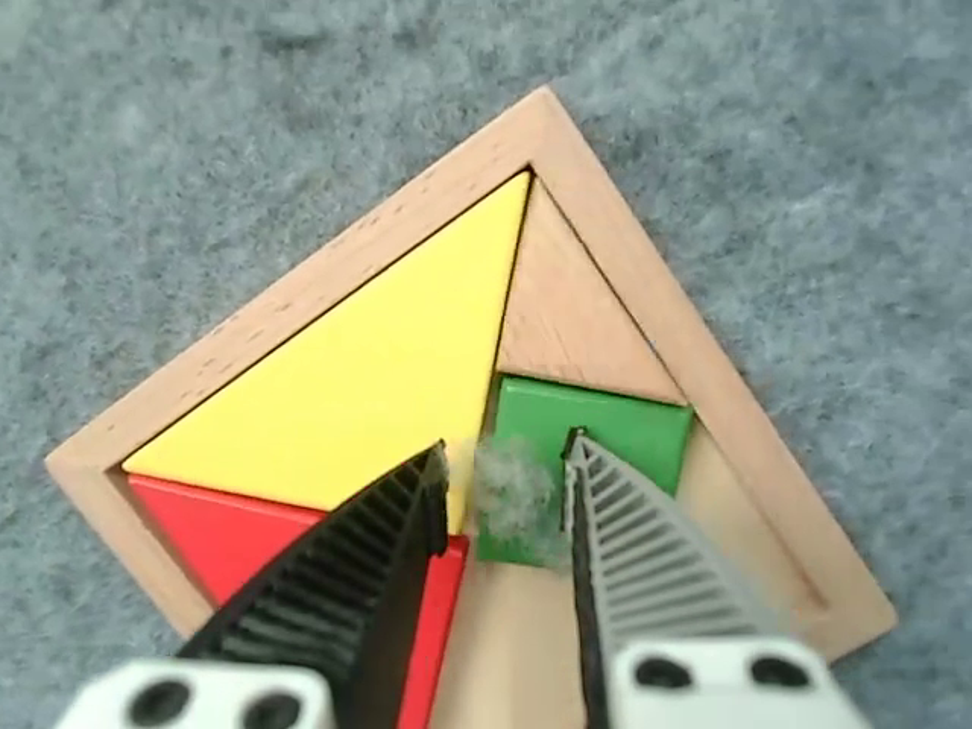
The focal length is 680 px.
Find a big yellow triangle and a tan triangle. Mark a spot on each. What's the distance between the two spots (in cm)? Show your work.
Big yellow triangle: pixel (386, 375), depth ~ 12.7 cm
Tan triangle: pixel (568, 330), depth ~ 12.3 cm
Difference across the image ~ 3.4 cm
Depth difference = 12.7 - 12.3 = 0.4 cm
Distance = sqrt(difference across the image**2 + depth difference**2) = sqrt(3.4**2 + 0.4**2) = 3.4 cm
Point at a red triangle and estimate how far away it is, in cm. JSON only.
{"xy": [228, 535], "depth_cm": 13.5}
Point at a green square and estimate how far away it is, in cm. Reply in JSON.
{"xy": [646, 433], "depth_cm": 12.5}
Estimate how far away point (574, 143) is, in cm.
11.8
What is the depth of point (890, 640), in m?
0.139
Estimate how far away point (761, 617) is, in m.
0.083
